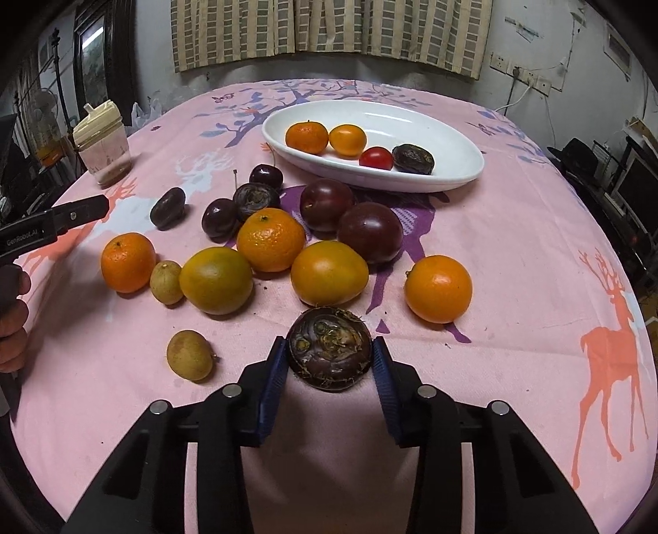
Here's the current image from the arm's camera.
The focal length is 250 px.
Prompt: Looking from the camera, where would a wedge on the greenish-yellow fruit at [216, 280] stop it from drifting sideways into the dark wrinkled fruit at [412, 159], left or right?
A: right B: left
Response: A

Prompt: If you counted objects on each side of the photo's vertical midline, which side's count, left or right, would include the white oval dish at [444, 136]?
A: right B: left
Response: A

Prompt: Looking at this photo, which side of the mandarin at [270, 239] holds the dark wrinkled fruit at [412, 159], left or right?
A: left B: right
Response: B

Prompt: Scanning the image left to right, which of the red cherry tomato at [375, 158] or the greenish-yellow fruit at [216, 280] would the arm reach last?
A: the greenish-yellow fruit B: the red cherry tomato
Response: B

